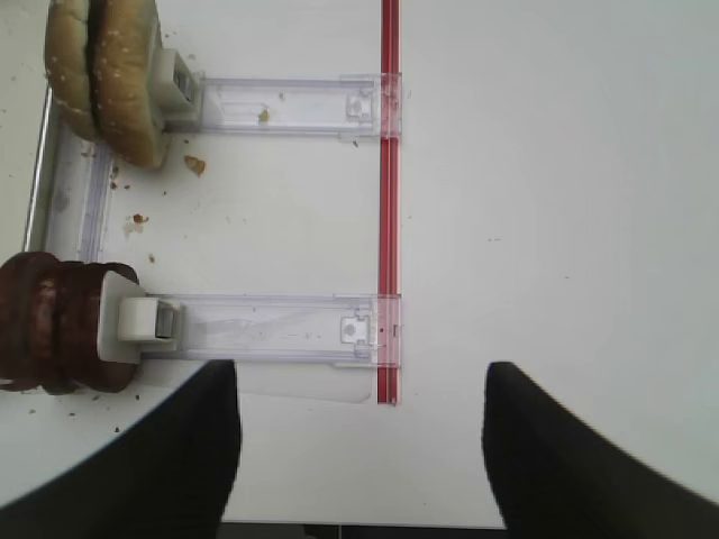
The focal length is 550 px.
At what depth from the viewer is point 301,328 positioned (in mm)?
293

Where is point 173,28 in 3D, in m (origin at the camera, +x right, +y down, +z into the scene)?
(-0.114, -0.135, 0.334)

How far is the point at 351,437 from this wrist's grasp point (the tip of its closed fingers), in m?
0.173

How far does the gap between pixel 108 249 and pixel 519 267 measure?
0.226 m

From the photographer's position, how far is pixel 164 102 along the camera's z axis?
0.966 ft

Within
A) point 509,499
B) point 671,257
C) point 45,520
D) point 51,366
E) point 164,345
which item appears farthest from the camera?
point 671,257

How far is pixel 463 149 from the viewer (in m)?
0.316

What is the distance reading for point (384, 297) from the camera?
29.6cm

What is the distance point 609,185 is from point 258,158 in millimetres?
199

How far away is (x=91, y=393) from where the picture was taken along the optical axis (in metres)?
0.286

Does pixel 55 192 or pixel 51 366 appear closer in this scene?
pixel 51 366

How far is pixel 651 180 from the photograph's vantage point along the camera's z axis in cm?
31.2

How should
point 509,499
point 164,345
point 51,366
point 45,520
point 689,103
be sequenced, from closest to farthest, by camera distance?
point 45,520, point 509,499, point 51,366, point 164,345, point 689,103

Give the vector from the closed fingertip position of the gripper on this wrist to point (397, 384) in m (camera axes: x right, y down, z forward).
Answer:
(0.018, 0.036, 0.167)

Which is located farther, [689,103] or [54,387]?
[689,103]

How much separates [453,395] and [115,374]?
0.538 feet

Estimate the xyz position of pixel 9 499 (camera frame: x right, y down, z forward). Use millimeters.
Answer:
(-175, 123, 273)

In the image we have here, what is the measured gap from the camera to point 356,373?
28.8 cm

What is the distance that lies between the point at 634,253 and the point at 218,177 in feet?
0.770

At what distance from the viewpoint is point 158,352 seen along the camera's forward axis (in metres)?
0.287

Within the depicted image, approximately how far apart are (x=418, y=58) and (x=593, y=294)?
169 millimetres

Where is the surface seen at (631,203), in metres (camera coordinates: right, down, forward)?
(0.151, -0.027, 0.309)

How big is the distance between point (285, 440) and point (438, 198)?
154 millimetres

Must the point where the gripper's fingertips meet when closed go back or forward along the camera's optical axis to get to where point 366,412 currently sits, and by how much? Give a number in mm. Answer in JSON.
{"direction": "forward", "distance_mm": 164}

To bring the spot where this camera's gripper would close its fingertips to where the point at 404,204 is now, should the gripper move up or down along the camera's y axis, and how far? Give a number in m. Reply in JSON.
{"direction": "up", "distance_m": 0.060}

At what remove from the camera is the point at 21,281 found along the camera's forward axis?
23.5 centimetres

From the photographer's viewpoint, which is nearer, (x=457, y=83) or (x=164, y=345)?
(x=164, y=345)
